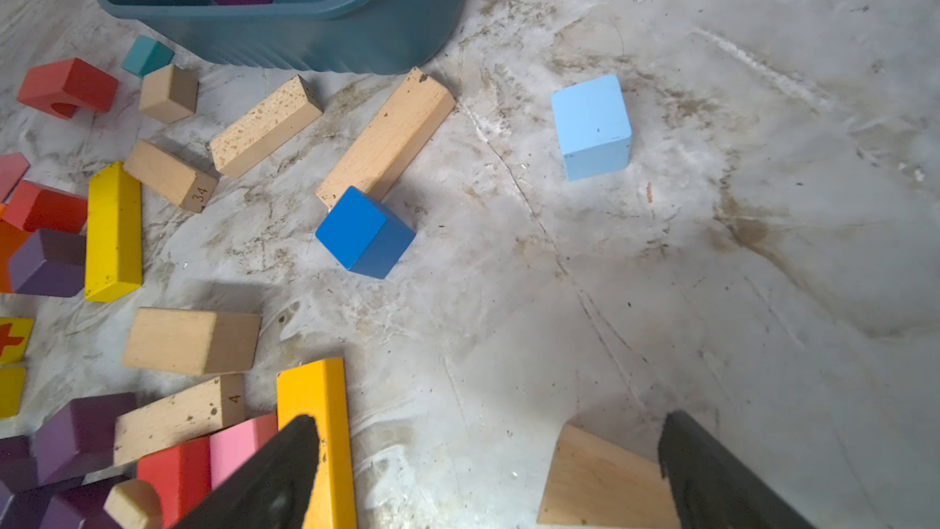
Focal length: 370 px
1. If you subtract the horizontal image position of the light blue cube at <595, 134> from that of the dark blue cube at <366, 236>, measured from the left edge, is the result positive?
No
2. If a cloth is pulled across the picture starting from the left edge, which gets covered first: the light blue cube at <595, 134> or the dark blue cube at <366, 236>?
The dark blue cube
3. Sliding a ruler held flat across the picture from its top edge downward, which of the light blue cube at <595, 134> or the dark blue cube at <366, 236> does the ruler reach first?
The light blue cube
